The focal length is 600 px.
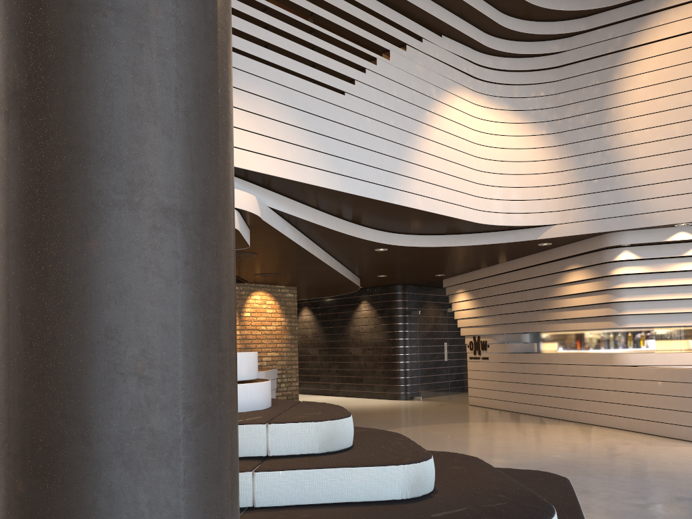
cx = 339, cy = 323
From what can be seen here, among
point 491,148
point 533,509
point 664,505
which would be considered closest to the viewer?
point 533,509

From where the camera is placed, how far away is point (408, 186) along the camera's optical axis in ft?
22.8

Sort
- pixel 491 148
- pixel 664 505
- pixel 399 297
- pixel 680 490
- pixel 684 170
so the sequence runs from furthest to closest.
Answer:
pixel 399 297, pixel 491 148, pixel 684 170, pixel 680 490, pixel 664 505

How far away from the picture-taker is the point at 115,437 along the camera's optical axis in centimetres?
82

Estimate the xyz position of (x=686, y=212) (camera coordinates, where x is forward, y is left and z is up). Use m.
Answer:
(7.31, -4.27, 1.37)

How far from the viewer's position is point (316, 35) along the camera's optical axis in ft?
20.3

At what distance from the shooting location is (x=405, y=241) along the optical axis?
8.59 meters

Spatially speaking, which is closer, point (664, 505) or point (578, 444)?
point (664, 505)

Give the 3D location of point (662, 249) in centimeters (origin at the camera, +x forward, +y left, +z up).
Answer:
(783, -425, 99)

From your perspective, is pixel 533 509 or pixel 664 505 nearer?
pixel 533 509

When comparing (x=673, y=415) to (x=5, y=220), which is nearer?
(x=5, y=220)

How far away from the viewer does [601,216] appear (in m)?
7.85

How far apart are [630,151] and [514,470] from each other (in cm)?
538

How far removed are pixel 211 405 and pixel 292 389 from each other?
443 inches

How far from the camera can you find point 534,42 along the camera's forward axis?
26.8 ft

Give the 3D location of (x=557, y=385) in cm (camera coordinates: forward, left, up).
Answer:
(978, -358, -101)

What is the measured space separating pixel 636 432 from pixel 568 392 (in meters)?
1.41

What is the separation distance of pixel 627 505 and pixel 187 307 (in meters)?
4.65

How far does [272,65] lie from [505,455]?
4.82 metres

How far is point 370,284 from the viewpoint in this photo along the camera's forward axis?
13.8 metres

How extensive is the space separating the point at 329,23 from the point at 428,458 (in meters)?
5.15

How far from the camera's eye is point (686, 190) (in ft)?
24.0

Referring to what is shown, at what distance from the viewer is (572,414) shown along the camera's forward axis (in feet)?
30.9
